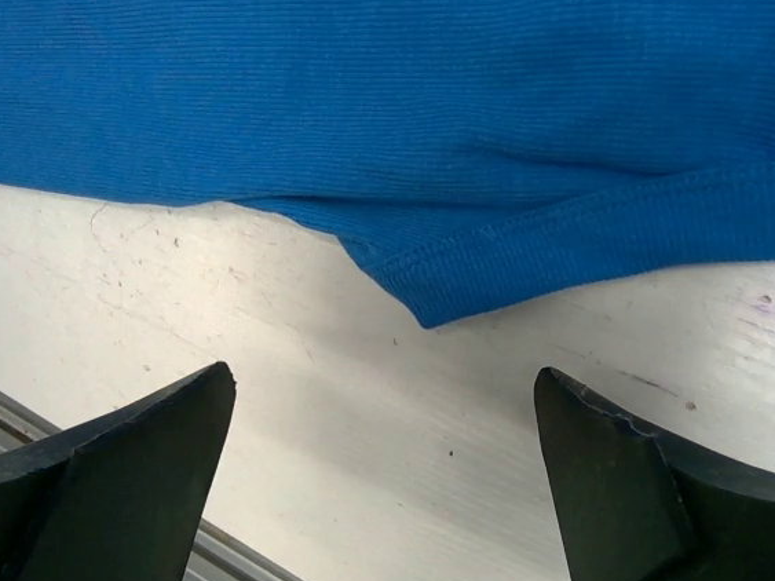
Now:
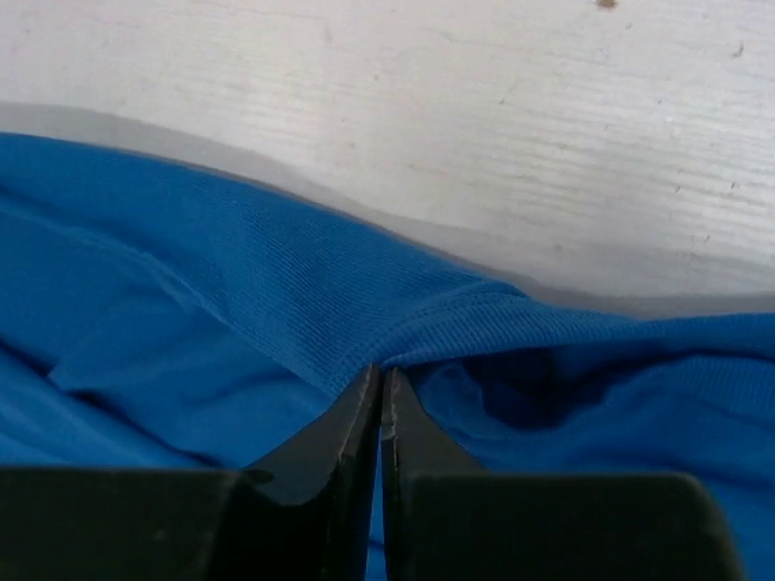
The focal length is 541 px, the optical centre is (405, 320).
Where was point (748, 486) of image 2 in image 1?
out of view
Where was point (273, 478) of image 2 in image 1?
on the gripper
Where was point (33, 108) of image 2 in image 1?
out of view
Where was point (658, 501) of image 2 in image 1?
on the gripper
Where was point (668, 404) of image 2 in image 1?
out of view
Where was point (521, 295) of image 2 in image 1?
out of view
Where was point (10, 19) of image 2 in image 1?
out of view
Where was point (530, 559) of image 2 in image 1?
on the gripper
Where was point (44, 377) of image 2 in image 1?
out of view
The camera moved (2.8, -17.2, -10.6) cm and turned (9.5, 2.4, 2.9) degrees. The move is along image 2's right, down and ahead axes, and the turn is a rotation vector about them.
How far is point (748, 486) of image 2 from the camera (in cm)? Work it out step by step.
Match in image 1: out of view, so can't triangulate
Depth: about 18.7 cm
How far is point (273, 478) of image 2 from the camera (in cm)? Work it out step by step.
Match in image 1: it moves with the camera, so can't triangulate
Depth: about 7.4 cm
